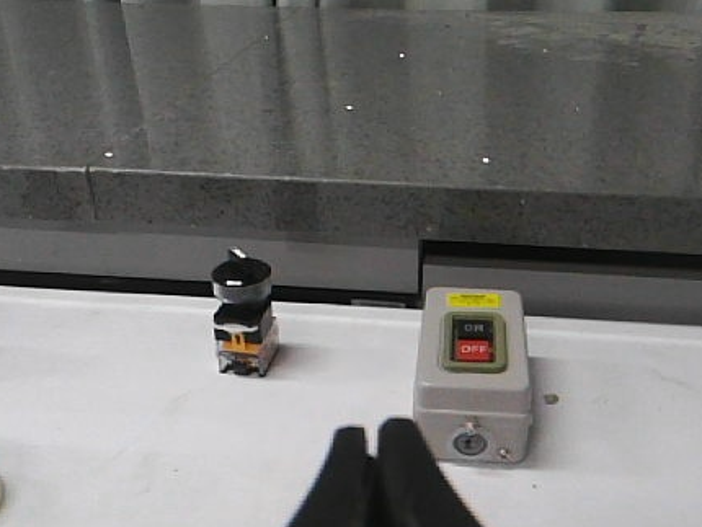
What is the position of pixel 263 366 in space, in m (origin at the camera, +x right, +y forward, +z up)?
(-0.053, 0.492, -0.063)

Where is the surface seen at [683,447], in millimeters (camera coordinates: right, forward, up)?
(177, 426, -98)

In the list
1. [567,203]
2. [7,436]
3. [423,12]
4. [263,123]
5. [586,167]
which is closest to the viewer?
[7,436]

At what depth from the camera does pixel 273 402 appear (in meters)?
0.471

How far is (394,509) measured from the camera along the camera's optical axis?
8.7 centimetres

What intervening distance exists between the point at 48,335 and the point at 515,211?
0.315 metres

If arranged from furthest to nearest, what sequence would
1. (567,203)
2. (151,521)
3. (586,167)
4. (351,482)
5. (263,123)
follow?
1. (263,123)
2. (586,167)
3. (567,203)
4. (151,521)
5. (351,482)

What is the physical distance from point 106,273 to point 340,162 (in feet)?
0.632

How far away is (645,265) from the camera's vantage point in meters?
0.525

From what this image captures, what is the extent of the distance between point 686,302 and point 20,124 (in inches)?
19.69

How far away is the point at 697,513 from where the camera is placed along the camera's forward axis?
15.14 inches

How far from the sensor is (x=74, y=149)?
571 mm

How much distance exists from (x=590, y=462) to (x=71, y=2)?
37.15 inches

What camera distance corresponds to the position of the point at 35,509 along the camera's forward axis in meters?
0.399

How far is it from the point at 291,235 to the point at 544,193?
17.2 centimetres

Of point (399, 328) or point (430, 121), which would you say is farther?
point (430, 121)

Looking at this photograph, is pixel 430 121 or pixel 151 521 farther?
pixel 430 121

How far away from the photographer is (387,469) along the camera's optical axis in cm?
9.6

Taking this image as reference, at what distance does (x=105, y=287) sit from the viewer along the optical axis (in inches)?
23.50

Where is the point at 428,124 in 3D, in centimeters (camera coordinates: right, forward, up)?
(6.0, 62.0, 10.7)

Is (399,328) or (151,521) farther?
(399,328)

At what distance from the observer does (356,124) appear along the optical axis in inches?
24.45

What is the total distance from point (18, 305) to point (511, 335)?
34.8 cm
